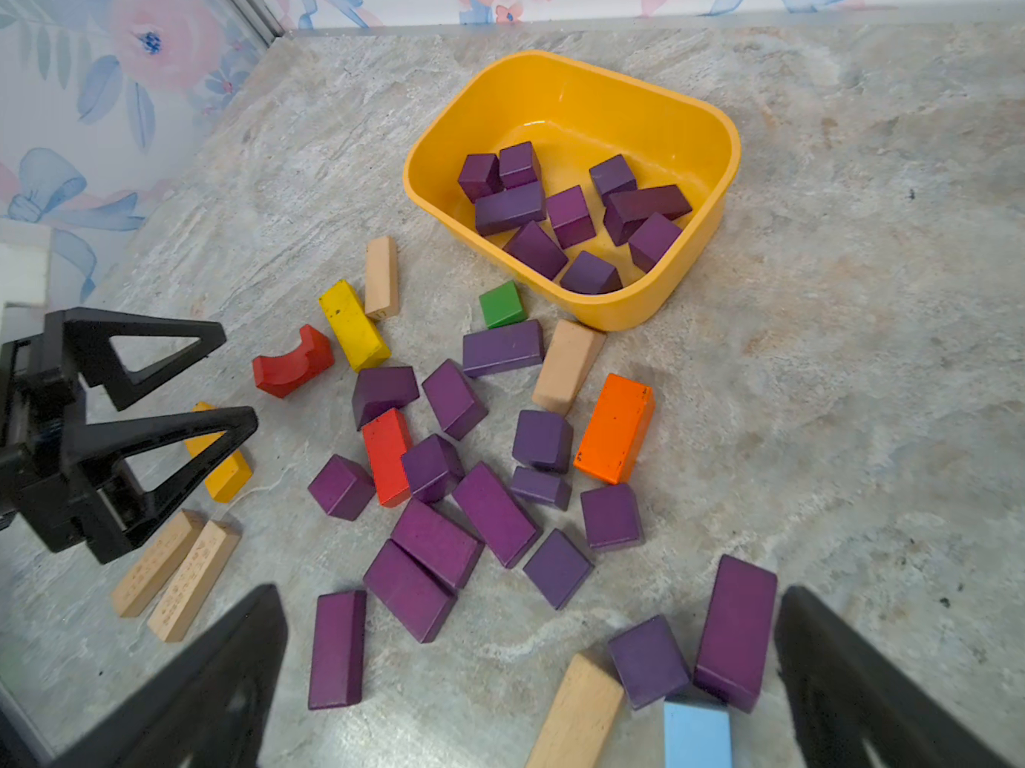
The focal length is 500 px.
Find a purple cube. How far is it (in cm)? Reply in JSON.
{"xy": [649, 663], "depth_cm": 26.3}
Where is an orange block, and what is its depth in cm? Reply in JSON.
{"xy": [614, 434], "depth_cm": 31.8}
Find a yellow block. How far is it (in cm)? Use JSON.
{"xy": [352, 326], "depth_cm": 44.5}
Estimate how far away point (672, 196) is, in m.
0.389
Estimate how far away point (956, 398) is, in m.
0.297
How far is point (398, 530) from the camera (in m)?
0.351
